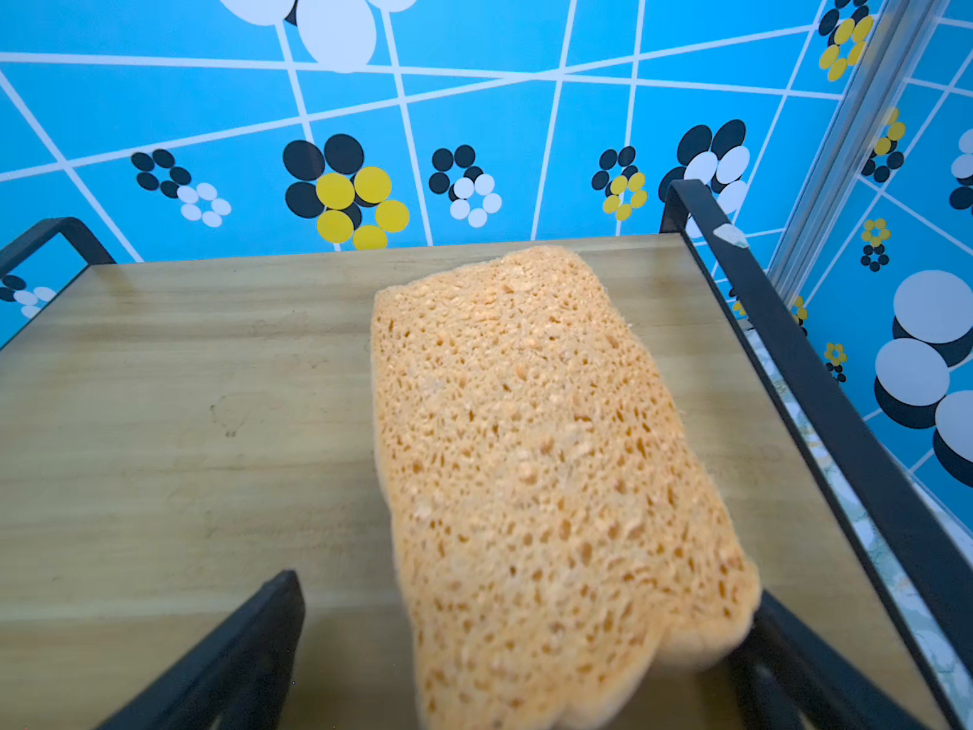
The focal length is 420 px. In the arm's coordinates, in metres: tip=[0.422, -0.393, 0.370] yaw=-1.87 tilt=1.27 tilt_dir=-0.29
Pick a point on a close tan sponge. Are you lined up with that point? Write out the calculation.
Close tan sponge: at (574, 568)
Spot straight below the gripper: (504, 594)
Gap right in the picture ≈ 0.014 m
Gap up in the picture ≈ -0.003 m
Picture right, in the arm's axes = (cos(yaw), sin(yaw)) = (cos(-1.87), sin(-1.87)) = (-0.295, -0.956)
Picture up, in the arm's axes = (-sin(yaw), cos(yaw)) = (0.956, -0.295)
Move = gap right × picture right + gap up × picture up = 0.014 × (-0.295, -0.956) + (-0.003) × (0.956, -0.295) = (-0.007, -0.012) m
Target = tip + move = (0.422, -0.393) + (-0.007, -0.012) = (0.415, -0.405) m
Distance to move = √((-0.007)² + (-0.012)²) = 0.014 m
Lined up (within 0.02 m)? 0.014 < 0.02, so yes
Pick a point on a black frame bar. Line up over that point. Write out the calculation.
Black frame bar: at (901, 521)
Spot straight below the gripper: (504, 594)
Gap right in the picture ≈ 0.081 m
Gap up in the picture ≈ 0.005 m
Picture right, in the arm's axes = (cos(yaw), sin(yaw)) = (cos(-1.87), sin(-1.87)) = (-0.295, -0.956)
Picture up, in the arm's axes = (-sin(yaw), cos(yaw)) = (0.956, -0.295)
Move = gap right × picture right + gap up × picture up = 0.081 × (-0.295, -0.956) + 0.005 × (0.956, -0.295) = (-0.019, -0.079) m
Target = tip + move = (0.422, -0.393) + (-0.019, -0.079) = (0.403, -0.472) m
Distance to move = √((-0.019)² + (-0.079)²) = 0.081 m
Lined up before moving (within 0.02 m)? 0.081 ≥ 0.02, so no
